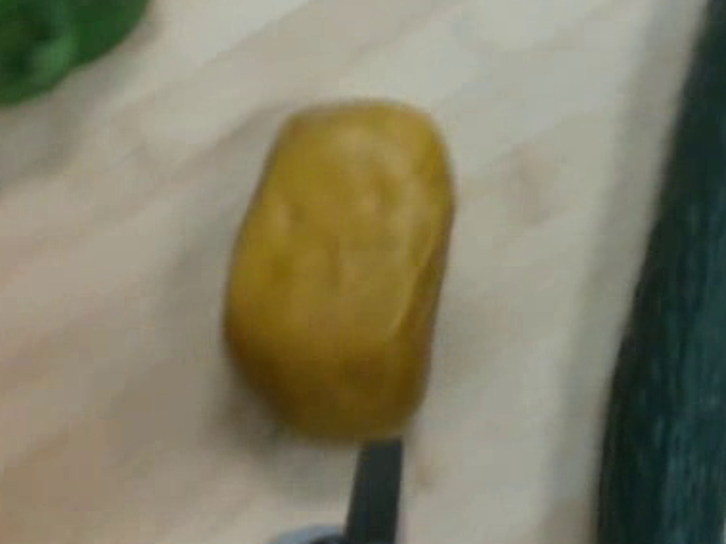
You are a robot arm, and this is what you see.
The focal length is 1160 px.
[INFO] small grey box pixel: Small grey box not found
[INFO] can see the potato: Yes
